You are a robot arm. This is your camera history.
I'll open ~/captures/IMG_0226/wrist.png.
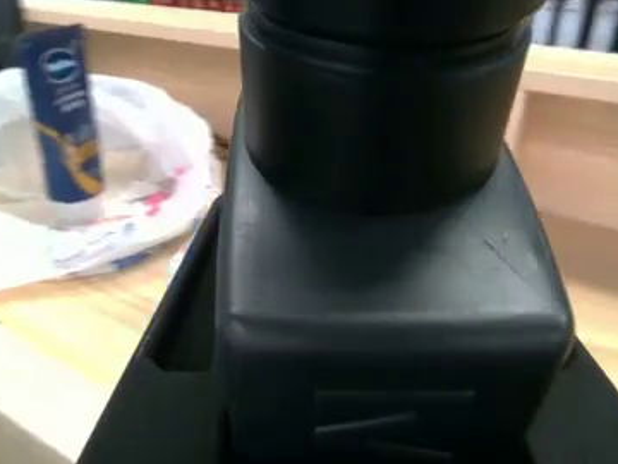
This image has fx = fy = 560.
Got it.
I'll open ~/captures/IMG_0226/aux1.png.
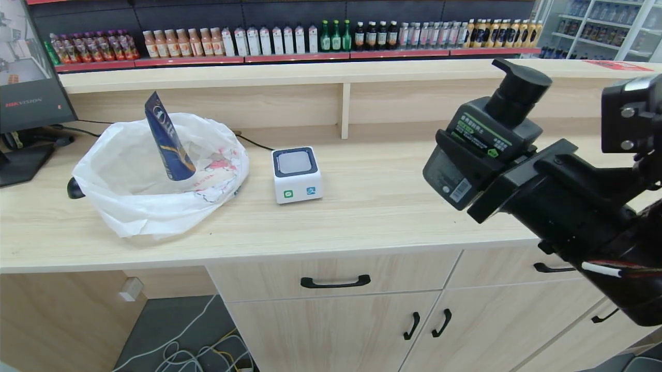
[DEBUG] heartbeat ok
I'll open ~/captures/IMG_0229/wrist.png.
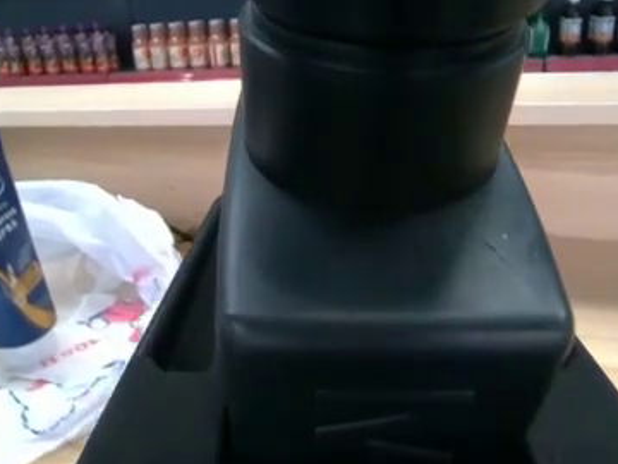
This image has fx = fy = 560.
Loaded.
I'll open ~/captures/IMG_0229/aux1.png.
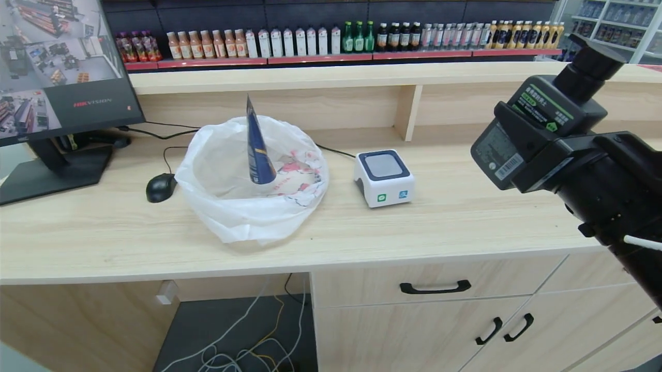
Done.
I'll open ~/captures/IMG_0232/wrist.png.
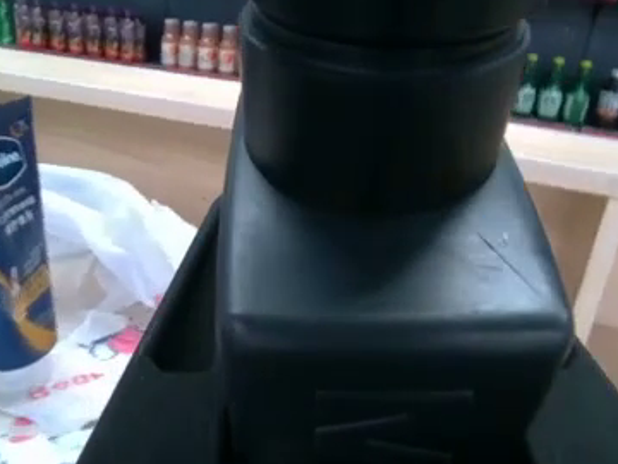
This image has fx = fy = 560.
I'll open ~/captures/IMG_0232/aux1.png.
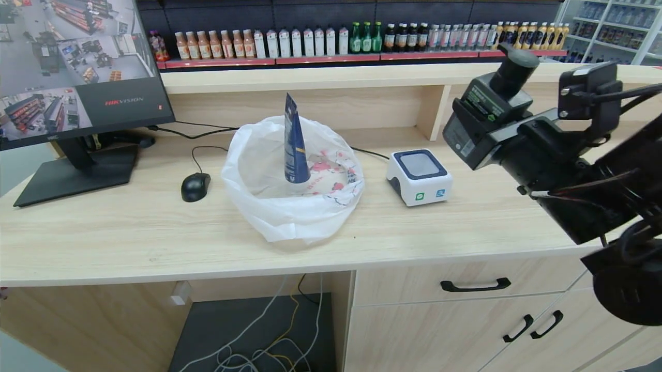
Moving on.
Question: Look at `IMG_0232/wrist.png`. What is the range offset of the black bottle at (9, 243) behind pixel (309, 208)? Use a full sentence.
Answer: The depth of the black bottle at (9, 243) minus the depth of pixel (309, 208) comes out to 0.280 metres.

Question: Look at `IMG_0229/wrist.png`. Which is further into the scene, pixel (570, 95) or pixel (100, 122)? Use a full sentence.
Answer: As for pixel (570, 95) and pixel (100, 122), the farther away is pixel (100, 122).

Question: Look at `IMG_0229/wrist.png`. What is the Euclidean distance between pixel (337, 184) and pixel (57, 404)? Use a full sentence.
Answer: Between pixel (337, 184) and pixel (57, 404), the distance is 0.400 metres.

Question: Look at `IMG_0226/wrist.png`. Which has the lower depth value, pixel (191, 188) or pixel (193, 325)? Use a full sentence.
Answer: The nearer to the camera, of pixel (191, 188) and pixel (193, 325), is pixel (193, 325).

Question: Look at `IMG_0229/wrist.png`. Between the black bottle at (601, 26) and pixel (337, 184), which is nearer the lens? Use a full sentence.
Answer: Comparing pixel (337, 184) with the black bottle at (601, 26), the nearer to the camera is pixel (337, 184).

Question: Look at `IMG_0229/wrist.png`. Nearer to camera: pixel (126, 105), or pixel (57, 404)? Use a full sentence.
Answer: Depth-wise, of pixel (126, 105) and pixel (57, 404), the nearer is pixel (57, 404).

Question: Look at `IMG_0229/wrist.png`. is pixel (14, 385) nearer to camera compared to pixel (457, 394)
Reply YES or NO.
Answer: NO

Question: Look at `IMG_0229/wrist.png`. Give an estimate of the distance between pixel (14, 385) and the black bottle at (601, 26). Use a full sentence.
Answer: The real-world distance between pixel (14, 385) and the black bottle at (601, 26) is approximately 1.849 metres.

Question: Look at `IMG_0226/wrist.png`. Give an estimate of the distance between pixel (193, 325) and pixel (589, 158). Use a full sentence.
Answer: The vector from pixel (193, 325) to pixel (589, 158) has a length of 0.600 metres.

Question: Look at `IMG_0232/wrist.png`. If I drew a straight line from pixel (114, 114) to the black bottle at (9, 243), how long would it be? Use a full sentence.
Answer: The distance separating pixel (114, 114) and the black bottle at (9, 243) is roughly 0.325 metres.

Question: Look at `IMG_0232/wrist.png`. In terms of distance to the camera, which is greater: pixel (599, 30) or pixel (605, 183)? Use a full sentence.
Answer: Between pixel (605, 183) and pixel (599, 30), the one that lies farther from the camera is pixel (599, 30).

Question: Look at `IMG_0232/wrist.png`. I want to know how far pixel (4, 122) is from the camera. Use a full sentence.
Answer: Pixel (4, 122) has a depth from the camera of 0.345 metres.

